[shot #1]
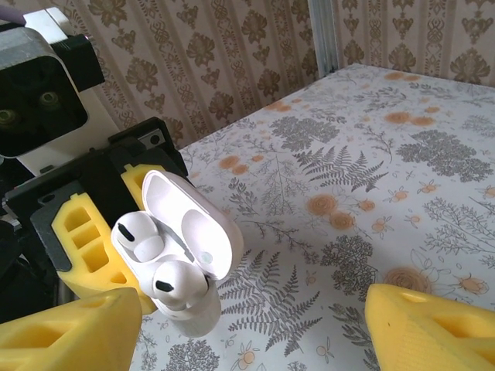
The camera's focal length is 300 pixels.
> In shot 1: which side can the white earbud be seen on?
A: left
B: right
A: left
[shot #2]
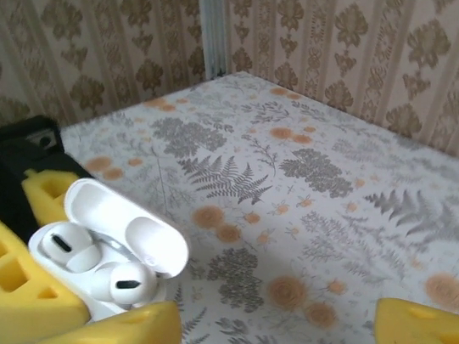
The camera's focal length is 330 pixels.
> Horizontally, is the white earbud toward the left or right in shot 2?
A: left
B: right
A: left
